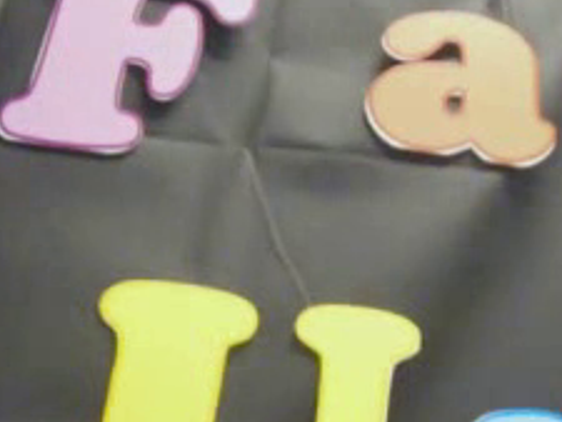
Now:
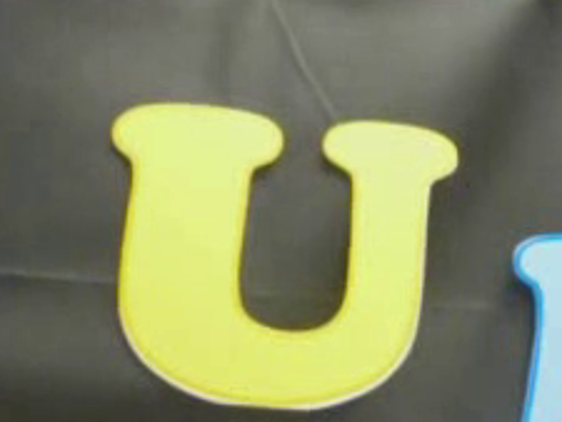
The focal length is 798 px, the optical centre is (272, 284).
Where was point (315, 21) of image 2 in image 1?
[294, 203]
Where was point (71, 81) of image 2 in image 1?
[63, 250]
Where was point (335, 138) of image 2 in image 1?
[307, 320]
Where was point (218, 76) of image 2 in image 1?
[200, 254]
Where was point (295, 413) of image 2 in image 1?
out of view
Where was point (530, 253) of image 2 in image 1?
out of view
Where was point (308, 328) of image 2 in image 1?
out of view
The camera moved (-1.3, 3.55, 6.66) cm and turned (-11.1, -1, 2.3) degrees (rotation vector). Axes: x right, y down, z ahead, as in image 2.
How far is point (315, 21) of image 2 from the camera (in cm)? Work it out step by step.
Same point in image 1: (294, 203)
Lens distortion: too large to triangulate
Depth ≈ 83.7 cm
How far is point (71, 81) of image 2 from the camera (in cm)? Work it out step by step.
Same point in image 1: (63, 250)
Lens distortion: too large to triangulate
Depth ≈ 79.2 cm
